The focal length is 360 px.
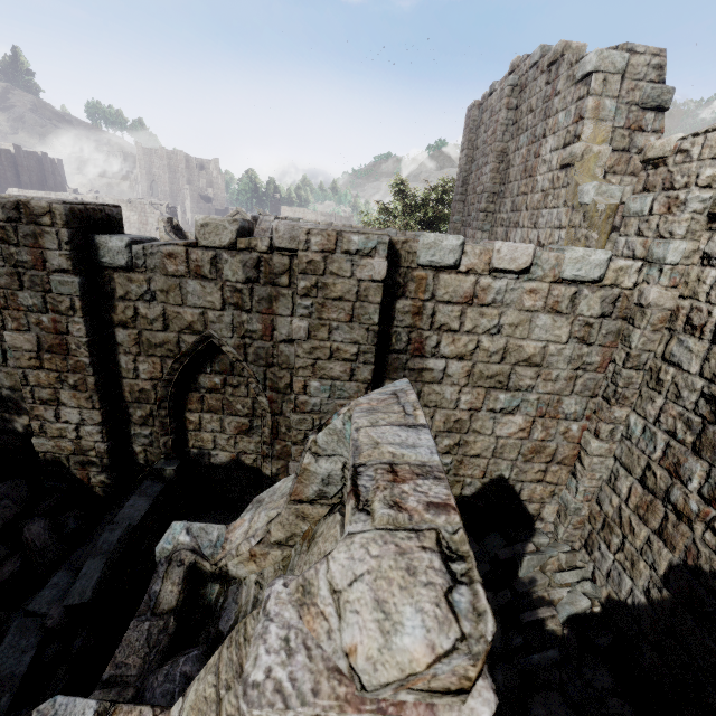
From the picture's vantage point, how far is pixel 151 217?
4081 cm

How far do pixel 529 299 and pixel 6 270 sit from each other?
8059 mm

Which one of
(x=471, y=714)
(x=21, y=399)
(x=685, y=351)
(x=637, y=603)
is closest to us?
(x=471, y=714)

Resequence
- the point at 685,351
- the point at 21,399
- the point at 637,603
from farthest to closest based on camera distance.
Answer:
the point at 21,399
the point at 637,603
the point at 685,351

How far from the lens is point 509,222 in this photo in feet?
39.1

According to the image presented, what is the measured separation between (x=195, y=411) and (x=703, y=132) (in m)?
8.97

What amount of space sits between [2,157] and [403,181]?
47894 millimetres

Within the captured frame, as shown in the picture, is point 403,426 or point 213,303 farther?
point 213,303

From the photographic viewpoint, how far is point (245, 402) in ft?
22.2

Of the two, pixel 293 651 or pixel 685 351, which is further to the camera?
pixel 685 351

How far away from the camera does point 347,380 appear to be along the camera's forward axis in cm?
589

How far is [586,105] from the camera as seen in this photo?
8164 mm

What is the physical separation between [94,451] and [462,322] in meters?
6.93

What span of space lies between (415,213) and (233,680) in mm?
28600

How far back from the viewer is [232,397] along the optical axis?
6754 millimetres

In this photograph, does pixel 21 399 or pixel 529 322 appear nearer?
pixel 529 322

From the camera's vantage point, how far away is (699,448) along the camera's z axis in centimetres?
476

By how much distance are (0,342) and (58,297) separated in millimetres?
1813

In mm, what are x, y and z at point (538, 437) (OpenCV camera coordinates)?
(3334, 1476, 6605)

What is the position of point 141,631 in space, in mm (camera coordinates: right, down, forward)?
(-1073, 1356, 1774)

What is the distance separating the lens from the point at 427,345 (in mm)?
6012

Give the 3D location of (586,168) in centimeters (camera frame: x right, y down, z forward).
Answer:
(529, -438, 827)

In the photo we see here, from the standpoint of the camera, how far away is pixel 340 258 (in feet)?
17.1
